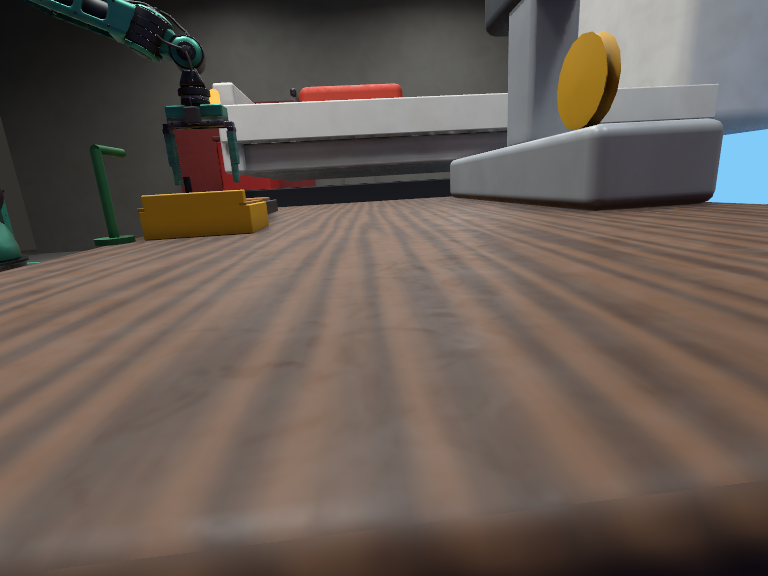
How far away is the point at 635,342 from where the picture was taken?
0.657 feet

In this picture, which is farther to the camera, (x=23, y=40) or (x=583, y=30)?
(x=23, y=40)

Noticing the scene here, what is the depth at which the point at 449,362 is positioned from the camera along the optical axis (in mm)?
191

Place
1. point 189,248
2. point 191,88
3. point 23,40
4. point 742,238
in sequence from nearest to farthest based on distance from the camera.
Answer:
point 742,238 < point 189,248 < point 191,88 < point 23,40

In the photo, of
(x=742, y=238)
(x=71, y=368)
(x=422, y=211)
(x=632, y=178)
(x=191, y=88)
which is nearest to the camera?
(x=71, y=368)

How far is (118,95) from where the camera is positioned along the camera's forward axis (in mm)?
7504

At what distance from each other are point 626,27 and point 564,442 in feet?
13.938

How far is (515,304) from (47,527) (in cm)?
24.8

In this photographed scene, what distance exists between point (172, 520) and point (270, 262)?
40.0 centimetres

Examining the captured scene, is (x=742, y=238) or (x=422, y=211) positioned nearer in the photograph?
(x=742, y=238)

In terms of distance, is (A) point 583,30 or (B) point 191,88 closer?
(B) point 191,88

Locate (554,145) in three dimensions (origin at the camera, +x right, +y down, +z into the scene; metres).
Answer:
(0.414, -0.346, 0.979)

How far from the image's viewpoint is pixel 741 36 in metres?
2.782

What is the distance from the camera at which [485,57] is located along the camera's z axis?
26.042 ft

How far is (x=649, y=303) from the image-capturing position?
10.12 inches

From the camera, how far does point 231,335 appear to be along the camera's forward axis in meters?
0.245

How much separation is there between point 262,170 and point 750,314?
254.3 cm

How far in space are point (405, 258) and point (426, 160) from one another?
87.96 inches

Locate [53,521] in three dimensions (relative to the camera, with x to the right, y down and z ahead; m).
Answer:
(-0.090, 0.063, 0.109)

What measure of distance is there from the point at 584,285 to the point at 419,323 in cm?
14.7

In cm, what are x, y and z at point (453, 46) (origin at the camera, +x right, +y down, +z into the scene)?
(135.0, -469.2, 783.6)

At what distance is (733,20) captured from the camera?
275.2 centimetres

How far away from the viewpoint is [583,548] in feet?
0.338
